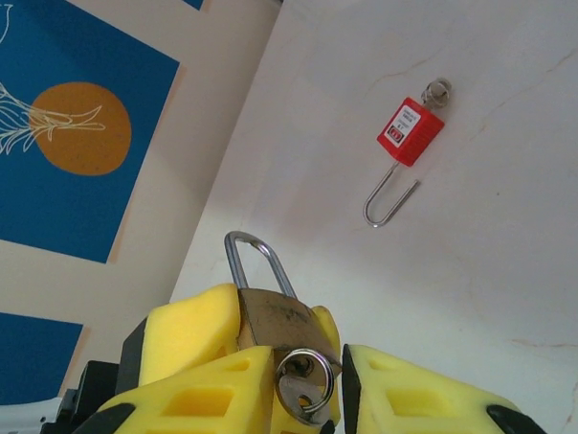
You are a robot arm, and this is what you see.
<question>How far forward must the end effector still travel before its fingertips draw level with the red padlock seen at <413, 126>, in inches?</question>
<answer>9.4</answer>
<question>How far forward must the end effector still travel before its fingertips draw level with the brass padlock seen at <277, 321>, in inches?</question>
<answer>0.5</answer>
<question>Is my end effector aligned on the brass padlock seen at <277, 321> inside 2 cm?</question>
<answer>Yes</answer>
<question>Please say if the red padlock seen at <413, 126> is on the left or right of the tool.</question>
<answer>right</answer>
